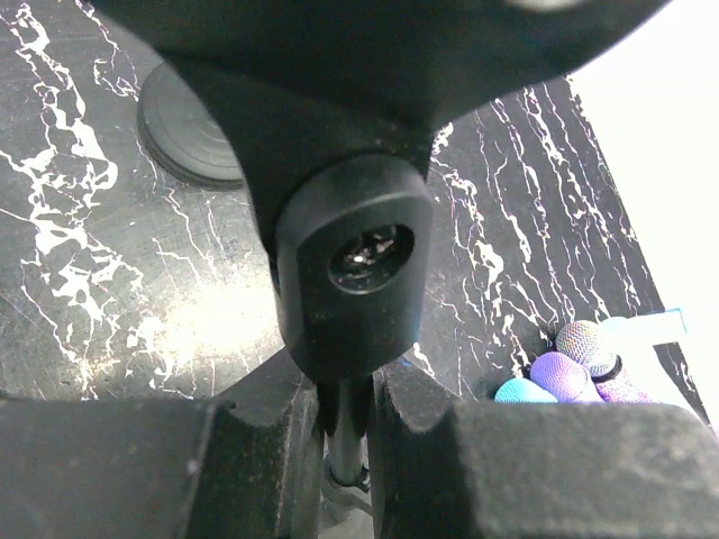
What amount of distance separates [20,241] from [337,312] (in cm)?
28.9

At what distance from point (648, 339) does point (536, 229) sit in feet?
0.582

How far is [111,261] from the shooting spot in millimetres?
289

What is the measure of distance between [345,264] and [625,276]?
0.585m

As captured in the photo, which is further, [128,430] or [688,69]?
[688,69]

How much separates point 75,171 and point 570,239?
48.7 cm

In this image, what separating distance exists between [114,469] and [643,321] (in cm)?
59.0

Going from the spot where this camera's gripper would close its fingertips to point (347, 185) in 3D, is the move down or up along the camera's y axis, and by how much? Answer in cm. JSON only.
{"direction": "up", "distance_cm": 2.9}

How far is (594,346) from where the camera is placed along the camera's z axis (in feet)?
1.378

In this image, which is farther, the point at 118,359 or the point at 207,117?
the point at 207,117

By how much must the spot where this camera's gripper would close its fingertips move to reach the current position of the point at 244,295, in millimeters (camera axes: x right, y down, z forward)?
(-77, -1, 174)

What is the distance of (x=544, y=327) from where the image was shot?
1.496 feet

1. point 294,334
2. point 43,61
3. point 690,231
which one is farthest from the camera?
point 690,231

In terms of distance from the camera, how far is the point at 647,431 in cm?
3.3

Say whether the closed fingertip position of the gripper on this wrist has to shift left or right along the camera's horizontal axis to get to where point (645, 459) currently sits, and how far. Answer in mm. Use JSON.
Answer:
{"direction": "right", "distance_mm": 23}

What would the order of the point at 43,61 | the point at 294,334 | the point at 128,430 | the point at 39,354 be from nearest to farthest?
the point at 128,430
the point at 294,334
the point at 39,354
the point at 43,61

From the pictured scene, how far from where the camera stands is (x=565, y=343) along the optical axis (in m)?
0.434

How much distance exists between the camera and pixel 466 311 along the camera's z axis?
41.4cm

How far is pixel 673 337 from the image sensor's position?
1.579 ft

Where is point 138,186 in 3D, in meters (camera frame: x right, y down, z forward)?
(-0.149, -0.060, 0.307)

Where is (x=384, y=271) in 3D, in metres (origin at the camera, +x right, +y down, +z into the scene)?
(0.005, 0.000, 0.063)

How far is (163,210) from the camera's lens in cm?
31.1

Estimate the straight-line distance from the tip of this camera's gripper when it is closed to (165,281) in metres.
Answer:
0.198

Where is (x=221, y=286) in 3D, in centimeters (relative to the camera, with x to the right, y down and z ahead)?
(-9.3, 1.0, 31.8)

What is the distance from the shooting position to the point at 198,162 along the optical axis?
31.4 centimetres

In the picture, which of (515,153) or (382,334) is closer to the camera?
(382,334)

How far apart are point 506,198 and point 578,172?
0.140 metres
